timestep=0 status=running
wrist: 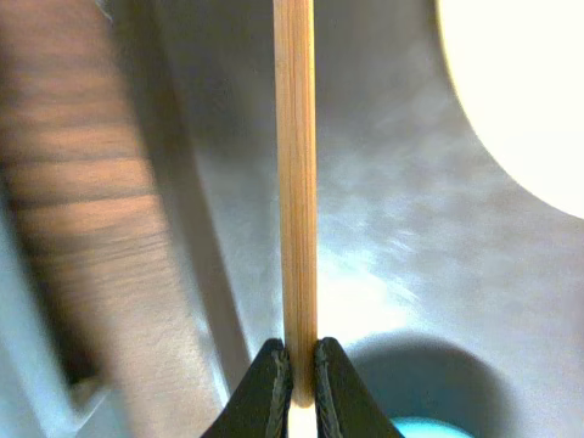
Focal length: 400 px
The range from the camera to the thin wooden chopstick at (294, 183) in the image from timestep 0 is 8.6 centimeters.
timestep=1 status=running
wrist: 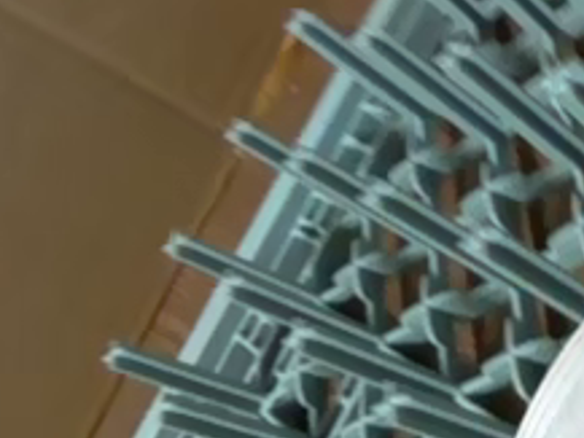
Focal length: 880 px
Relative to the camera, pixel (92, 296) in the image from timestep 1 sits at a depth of 54.5 centimeters.
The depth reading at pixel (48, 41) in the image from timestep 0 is 13.3 centimeters.
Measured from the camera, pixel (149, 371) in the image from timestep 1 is 37.9 centimeters away.
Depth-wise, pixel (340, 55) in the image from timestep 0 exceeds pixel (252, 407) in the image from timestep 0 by 7.7 centimeters.
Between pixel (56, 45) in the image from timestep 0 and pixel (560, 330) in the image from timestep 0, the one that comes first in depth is pixel (56, 45) in the image from timestep 0.
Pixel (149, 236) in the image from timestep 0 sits 15.0 centimeters from the camera.
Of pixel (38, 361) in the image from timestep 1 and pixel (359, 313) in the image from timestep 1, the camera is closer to pixel (359, 313) in the image from timestep 1.
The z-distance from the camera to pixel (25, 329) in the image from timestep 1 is 53.1 centimeters.
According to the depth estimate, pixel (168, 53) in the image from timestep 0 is 13.4 centimeters from the camera.
